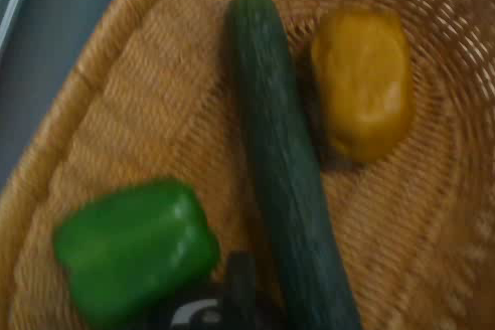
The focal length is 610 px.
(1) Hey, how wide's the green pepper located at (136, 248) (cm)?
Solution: Something like 7.6 centimeters.
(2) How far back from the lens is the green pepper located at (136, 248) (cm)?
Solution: I'd estimate 30.7 centimeters.
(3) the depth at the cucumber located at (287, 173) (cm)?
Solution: Estimated at 32.6 centimeters.
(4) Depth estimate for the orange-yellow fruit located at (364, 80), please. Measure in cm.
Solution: The depth is 32.7 centimeters.
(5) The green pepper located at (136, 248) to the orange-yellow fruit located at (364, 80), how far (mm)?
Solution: About 148 millimeters apart.
